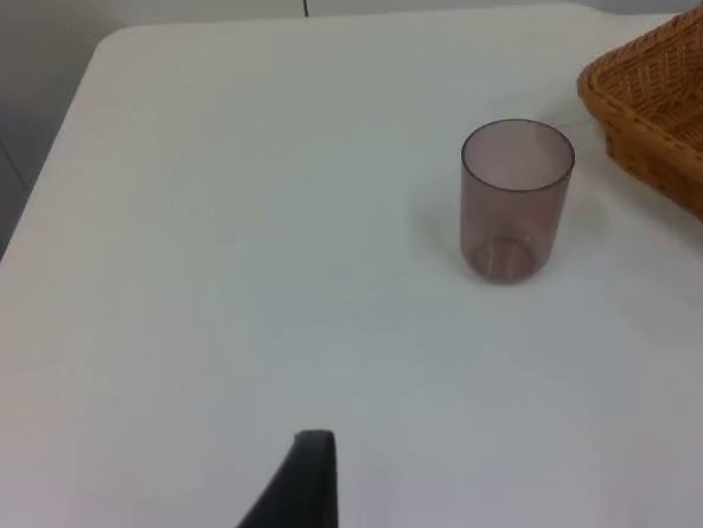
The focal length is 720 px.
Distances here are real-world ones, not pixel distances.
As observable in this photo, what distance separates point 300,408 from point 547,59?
0.419 meters

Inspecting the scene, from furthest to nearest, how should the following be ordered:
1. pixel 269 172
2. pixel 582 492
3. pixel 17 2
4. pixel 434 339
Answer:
pixel 17 2 → pixel 269 172 → pixel 434 339 → pixel 582 492

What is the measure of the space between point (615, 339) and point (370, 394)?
161 mm

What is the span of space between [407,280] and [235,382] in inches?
5.43

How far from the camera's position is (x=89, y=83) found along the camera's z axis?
70.1 cm

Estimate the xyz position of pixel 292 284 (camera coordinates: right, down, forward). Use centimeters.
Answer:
(-4.2, 1.4, 51.3)

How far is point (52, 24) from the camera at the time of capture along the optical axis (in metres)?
0.760

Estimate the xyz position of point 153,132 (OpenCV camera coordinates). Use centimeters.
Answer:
(-17.3, -11.5, 64.2)

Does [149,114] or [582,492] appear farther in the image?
[149,114]

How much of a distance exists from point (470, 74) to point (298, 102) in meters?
0.159

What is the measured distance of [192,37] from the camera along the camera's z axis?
0.745m

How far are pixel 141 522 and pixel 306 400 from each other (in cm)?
11.5

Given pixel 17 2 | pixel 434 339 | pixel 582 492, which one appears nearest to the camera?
pixel 582 492

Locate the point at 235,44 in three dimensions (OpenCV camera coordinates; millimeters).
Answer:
(-115, -218, 731)

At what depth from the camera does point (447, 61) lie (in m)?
0.687

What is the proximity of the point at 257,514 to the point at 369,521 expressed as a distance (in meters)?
0.298

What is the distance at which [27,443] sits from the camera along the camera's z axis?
442 mm

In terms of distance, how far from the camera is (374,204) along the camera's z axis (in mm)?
563

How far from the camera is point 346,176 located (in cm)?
58.8

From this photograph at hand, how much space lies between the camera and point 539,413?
17.02 inches

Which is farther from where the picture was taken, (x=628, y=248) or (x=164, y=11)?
(x=164, y=11)

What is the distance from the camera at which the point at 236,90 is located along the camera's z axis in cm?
67.7

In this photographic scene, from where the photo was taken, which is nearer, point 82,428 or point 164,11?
point 82,428
